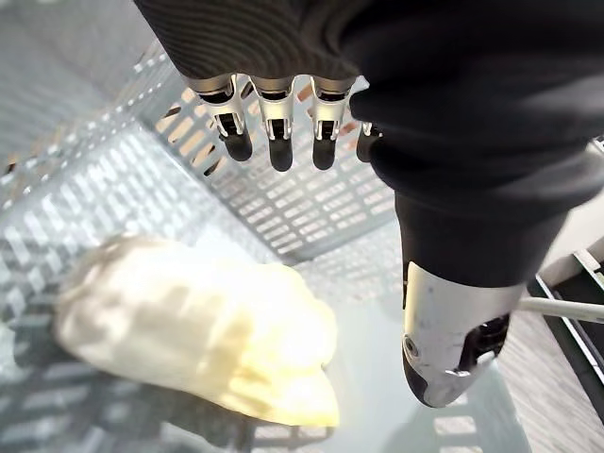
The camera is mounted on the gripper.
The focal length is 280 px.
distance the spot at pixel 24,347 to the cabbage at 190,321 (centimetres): 9.2
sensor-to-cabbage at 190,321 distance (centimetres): 18.5
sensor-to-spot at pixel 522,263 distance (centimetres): 6.6
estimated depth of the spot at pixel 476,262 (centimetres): 6.8
